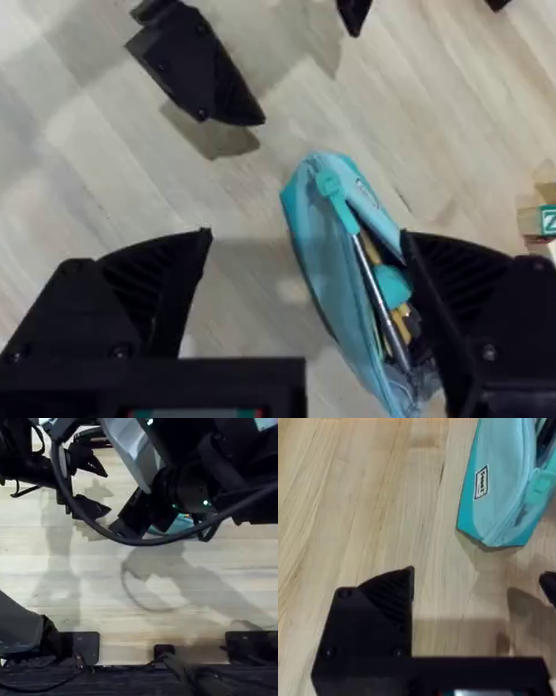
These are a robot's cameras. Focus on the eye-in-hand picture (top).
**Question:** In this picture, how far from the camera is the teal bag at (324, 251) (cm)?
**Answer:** 34.8 cm from the camera.

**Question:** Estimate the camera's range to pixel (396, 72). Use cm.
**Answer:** Roughly 42.3 cm.

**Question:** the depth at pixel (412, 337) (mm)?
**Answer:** I'd say 386 mm.

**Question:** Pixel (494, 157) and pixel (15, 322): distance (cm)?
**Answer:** Close to 46.9 cm.

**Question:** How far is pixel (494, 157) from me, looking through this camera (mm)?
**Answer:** About 438 mm.

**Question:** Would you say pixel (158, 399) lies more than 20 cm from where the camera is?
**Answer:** no

